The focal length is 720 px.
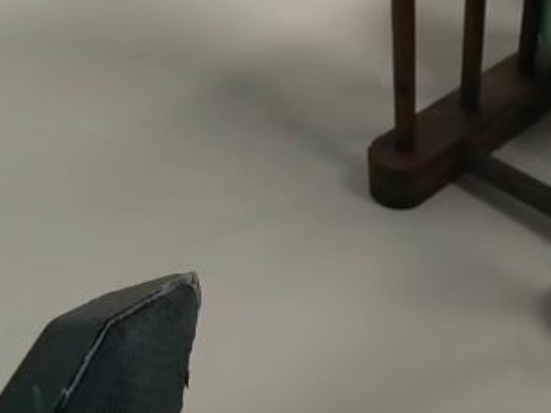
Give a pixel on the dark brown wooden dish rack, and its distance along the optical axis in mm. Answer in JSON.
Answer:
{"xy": [548, 200], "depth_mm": 231}

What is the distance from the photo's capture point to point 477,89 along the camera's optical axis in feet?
0.868

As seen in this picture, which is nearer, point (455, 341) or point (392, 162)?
point (455, 341)

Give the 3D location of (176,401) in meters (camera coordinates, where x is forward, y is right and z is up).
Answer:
(0.096, -0.013, -0.026)

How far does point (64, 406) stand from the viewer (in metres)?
0.066

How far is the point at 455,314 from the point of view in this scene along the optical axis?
21.2cm

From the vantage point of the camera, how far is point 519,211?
0.244 meters

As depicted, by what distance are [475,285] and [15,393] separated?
0.572 ft

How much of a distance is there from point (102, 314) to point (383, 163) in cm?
17.6

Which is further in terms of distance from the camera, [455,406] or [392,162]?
[392,162]

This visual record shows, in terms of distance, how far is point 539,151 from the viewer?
26.8 cm

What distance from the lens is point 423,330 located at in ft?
0.682

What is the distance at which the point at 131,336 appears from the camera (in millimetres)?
81

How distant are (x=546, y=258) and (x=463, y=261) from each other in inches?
1.08

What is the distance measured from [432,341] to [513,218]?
0.209 ft

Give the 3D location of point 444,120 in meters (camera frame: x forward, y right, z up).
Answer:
(0.262, 0.063, 0.032)

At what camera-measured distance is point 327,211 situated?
256 millimetres
